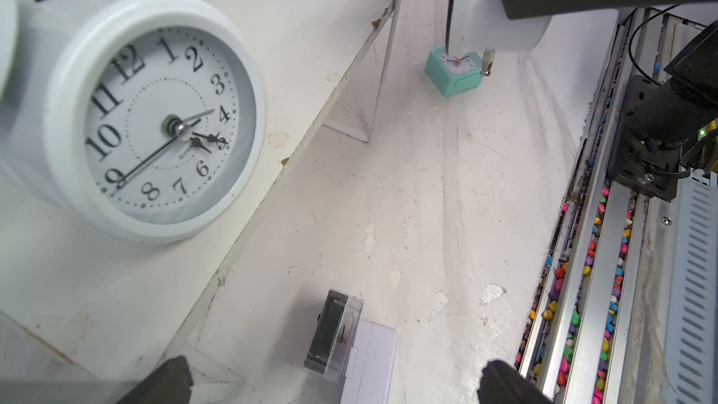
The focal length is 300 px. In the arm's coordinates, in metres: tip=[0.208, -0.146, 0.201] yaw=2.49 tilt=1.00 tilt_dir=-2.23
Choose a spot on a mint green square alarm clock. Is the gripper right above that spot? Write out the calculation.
Mint green square alarm clock: at (457, 76)
Where the gripper would land: (337, 387)
Error right in the picture ≈ 0.161 m
Error up in the picture ≈ 0.341 m
Picture right, in the arm's axes = (cos(yaw), sin(yaw)) = (cos(2.49), sin(2.49)) = (-0.795, 0.606)
Picture up, in the arm's axes = (-sin(yaw), cos(yaw)) = (-0.606, -0.795)
Move = error right × picture right + error up × picture up = 0.161 × (-0.795, 0.606) + 0.341 × (-0.606, -0.795) = (-0.335, -0.174) m
Target = tip + move = (0.208, -0.146) + (-0.335, -0.174) = (-0.127, -0.320) m
Distance to move = √((-0.335)² + (-0.174)²) = 0.377 m
Lined up (within 0.02 m)? 0.377 ≥ 0.02, so no
